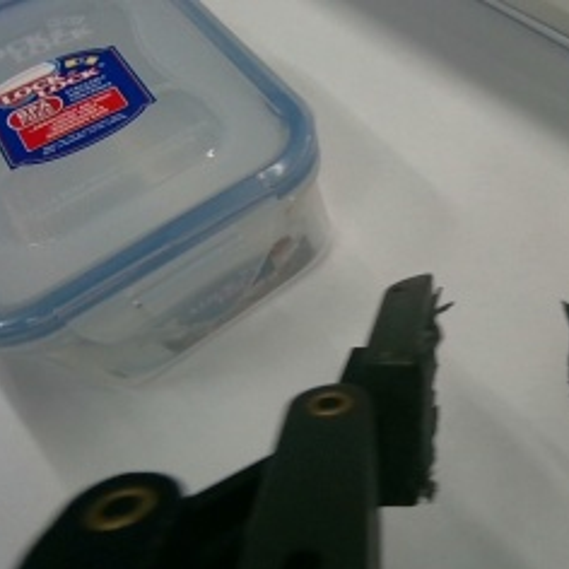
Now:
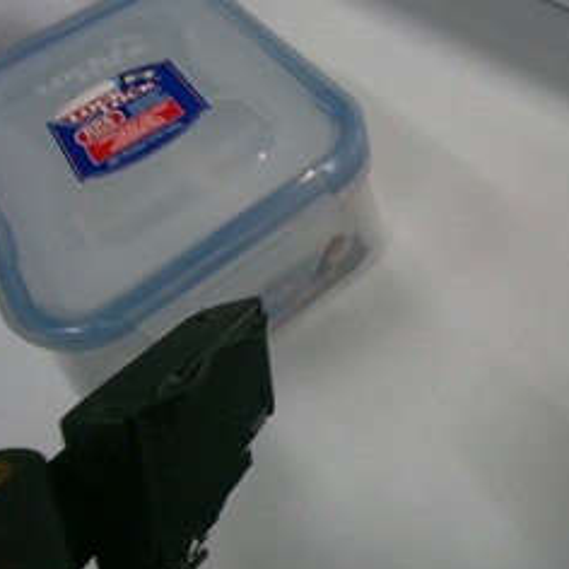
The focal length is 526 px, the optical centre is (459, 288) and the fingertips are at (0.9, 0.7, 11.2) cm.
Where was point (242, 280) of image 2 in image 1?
[183, 279]
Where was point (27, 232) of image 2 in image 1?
out of view
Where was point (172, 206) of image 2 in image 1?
[112, 199]
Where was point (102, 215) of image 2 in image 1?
[34, 205]
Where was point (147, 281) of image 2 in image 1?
[81, 276]
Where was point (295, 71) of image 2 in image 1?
[248, 71]
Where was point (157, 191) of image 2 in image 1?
[97, 183]
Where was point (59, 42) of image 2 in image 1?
out of view
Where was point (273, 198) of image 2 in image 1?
[220, 198]
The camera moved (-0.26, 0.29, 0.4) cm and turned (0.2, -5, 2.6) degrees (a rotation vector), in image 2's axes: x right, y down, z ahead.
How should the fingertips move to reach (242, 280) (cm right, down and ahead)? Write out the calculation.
Match in image 1: (183, 279)
Lens distortion: small
Without the rotation = (183, 279) rotated by (-0.2, 5, -2.6) degrees = (239, 292)
Shift in y = 292 - 280 = 12 px
Pixels from centre = 292 - 288 = 4 px
Depth = (focal length · move down - pixels from centre · move ahead) / shift = (526 · 0.29 - 4 · 0.4) / 12 = (152.54 - 1.6) / 12 = 150.94 / 12 = 12.6 cm
Right of the camera = (x - centre x) · depth / focal length = (242 - 459) · 12.6 / 526 = -5.2 cm
Down from the camera = (y - centre y) · depth / focal length = (280 - 288) · 12.6 / 526 = -0.2 cm
Offset = (right, down, depth) - fingertips = (-5.2, -0.2, 12.6) - (0.9, 0.7, 11.2) = (-6.1, -0.9, 1.4) cm
Would closing now pinch that exact spot? no
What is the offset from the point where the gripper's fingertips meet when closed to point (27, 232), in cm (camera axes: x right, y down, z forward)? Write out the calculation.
Match in image 1: out of view, so can't triangulate
Depth by eye ≈ 12.2 cm
Right of the camera = (x - centre x) · depth / focal length = (27 - 459) · 12.2 / 526 = -10.0 cm
Down from the camera = (y - centre y) · depth / focal length = (232 - 288) · 12.2 / 526 = -1.3 cm
Offset = (right, down, depth) - fingertips = (-10.0, -1.3, 12.2) - (0.9, 0.7, 11.2) = (-10.9, -2.0, 1.0) cm
Would closing now pinch that exact spot? no
